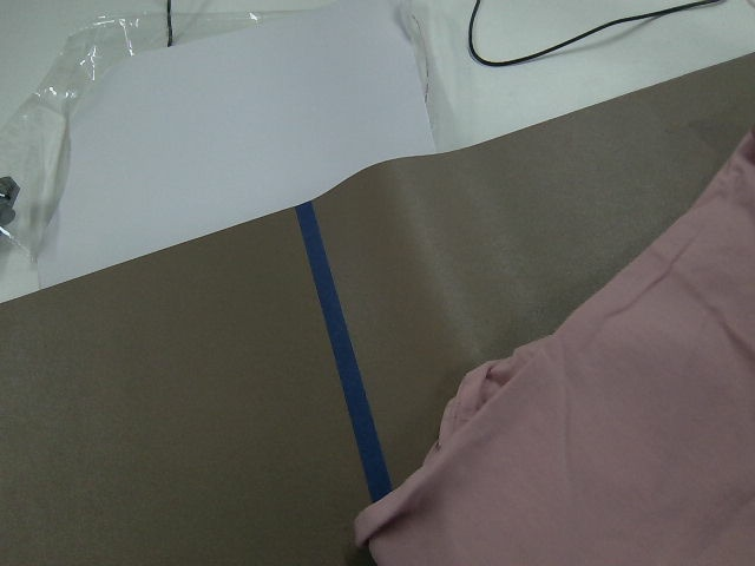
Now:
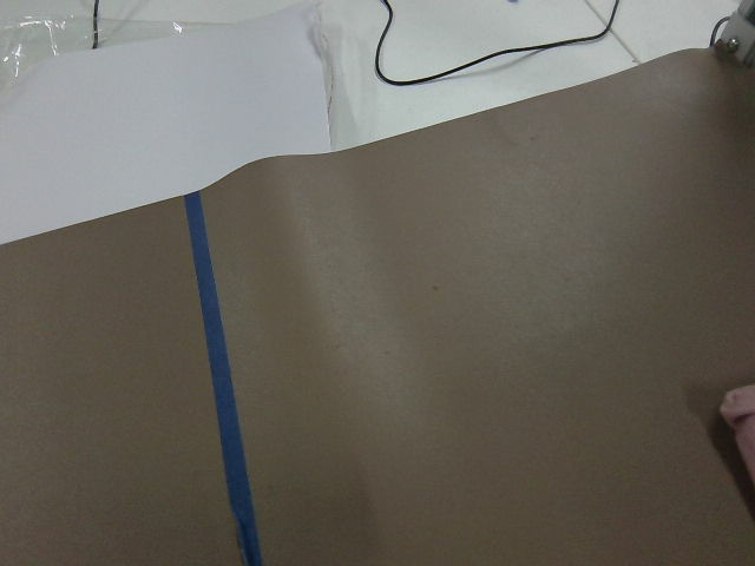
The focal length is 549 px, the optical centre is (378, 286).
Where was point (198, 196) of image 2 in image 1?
[311, 206]
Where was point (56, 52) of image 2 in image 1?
[131, 52]
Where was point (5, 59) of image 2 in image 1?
[81, 62]
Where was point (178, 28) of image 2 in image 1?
[255, 18]
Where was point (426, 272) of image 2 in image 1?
[580, 289]
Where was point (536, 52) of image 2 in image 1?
[651, 20]
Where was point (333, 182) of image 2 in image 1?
[458, 185]
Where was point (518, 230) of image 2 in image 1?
[685, 235]
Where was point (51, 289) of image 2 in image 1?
[163, 315]
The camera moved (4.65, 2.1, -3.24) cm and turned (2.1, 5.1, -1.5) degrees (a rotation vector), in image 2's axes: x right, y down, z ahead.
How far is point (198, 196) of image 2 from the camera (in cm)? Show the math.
Same point in image 1: (311, 206)
Lens distortion: small
Without the rotation = (311, 206) rotated by (-2.1, -5.1, 1.5) degrees = (263, 223)
Shift in x = 263 - 198 = 65 px
Pixels from centre = 263 - 378 = -115 px
Depth = (focal length × move right - pixels from centre × move ahead) / shift = (549 × 4.65 - (-115) × (-3.24)) / 65 = (2552.85 - 372.6) / 65 = 2180.25 / 65 = 33.5 cm
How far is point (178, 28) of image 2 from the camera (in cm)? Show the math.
Same point in image 1: (255, 18)
Lens distortion: small
Without the rotation = (255, 18) rotated by (-2.1, -5.1, 1.5) degrees = (212, 33)
Shift in x = 212 - 178 = 34 px
Pixels from centre = 212 - 378 = -166 px
Depth = (focal length × move right - pixels from centre × move ahead) / shift = (549 × 4.65 - (-166) × (-3.24)) / 34 = (2552.85 - 537.84) / 34 = 2015.01 / 34 = 59.3 cm
